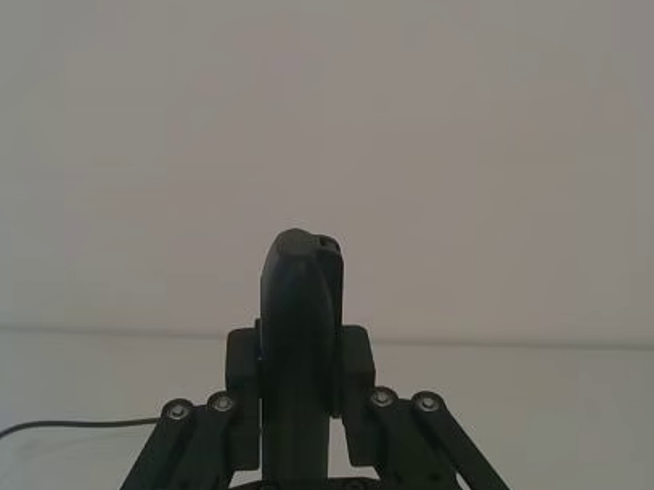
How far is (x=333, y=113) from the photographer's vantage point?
581mm

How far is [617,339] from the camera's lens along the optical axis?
59.1 cm

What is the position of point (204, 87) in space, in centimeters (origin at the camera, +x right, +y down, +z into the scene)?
(-12.0, -15.4, 60.7)

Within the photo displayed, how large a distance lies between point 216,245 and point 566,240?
34.7 centimetres

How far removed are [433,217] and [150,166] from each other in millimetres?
301

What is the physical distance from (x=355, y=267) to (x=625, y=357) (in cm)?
25.0

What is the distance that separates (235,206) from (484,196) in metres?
0.248

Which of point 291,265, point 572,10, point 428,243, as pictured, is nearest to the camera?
point 291,265

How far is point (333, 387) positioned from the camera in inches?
6.30

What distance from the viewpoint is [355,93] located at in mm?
568

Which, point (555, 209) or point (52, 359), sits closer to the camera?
point (555, 209)

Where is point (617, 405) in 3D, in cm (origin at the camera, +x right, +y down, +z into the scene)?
(21.9, 12.1, 49.7)

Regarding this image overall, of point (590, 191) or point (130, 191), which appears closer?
point (590, 191)

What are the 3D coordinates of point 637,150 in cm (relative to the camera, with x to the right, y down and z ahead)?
(24.4, -7.5, 51.6)

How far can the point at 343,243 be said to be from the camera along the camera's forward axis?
63.7 centimetres

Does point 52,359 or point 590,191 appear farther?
point 52,359

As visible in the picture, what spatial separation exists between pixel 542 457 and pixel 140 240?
0.467 m

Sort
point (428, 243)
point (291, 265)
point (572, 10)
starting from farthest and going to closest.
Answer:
point (428, 243)
point (572, 10)
point (291, 265)

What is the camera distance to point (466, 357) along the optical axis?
1.967 ft

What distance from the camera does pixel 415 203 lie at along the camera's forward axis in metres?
0.595

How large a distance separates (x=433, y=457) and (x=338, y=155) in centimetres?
48.0

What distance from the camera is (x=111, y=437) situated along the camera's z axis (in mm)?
548

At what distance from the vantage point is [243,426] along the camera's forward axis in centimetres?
14.9
